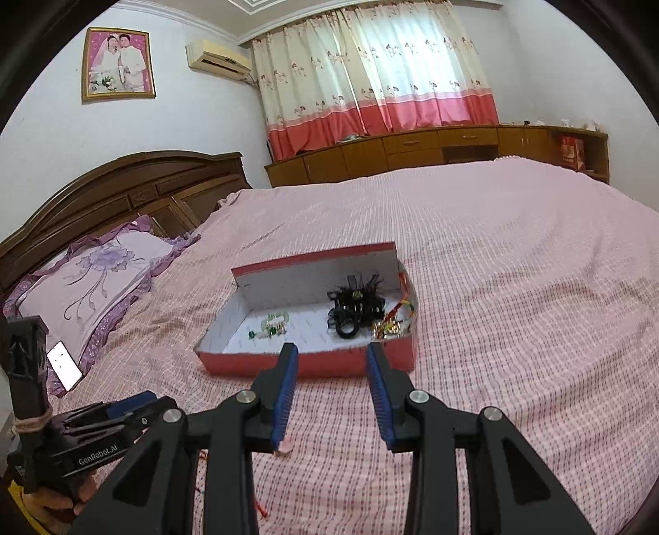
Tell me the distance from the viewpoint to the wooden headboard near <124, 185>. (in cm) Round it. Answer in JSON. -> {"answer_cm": 83}
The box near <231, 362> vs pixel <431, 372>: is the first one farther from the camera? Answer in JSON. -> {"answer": true}
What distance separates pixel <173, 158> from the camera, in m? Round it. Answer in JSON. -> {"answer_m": 1.12}
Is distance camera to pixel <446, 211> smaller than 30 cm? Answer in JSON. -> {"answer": false}
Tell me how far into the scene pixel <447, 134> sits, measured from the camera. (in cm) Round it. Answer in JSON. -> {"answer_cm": 179}
